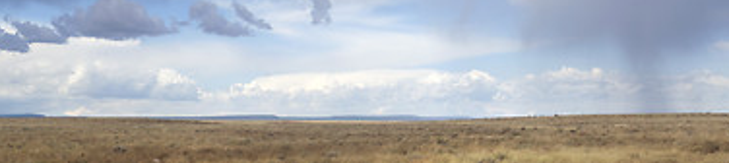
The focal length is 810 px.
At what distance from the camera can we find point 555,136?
43260mm

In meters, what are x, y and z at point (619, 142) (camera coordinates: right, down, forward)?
(10.18, 2.48, 35.79)

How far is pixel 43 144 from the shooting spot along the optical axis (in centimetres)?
3441

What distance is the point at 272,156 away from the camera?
1040 inches

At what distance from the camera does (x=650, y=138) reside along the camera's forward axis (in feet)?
127

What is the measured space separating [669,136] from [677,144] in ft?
25.4

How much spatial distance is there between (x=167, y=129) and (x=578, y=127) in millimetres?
29296

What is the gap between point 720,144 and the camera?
102 feet

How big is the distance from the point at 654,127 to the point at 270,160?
37.4 metres

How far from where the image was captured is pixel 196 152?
28398mm

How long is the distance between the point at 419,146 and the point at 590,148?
6.27 meters

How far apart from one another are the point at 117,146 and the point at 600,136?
2352cm

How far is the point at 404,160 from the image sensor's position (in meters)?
24.1

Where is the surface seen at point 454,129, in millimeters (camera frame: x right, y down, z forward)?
(6093, 3354, 59813)

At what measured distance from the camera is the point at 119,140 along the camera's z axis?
38262 millimetres

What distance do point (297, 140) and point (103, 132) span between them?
54.5ft

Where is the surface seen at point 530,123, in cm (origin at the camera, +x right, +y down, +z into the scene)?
(1454, 374, 7767)

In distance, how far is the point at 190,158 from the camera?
25.3 meters
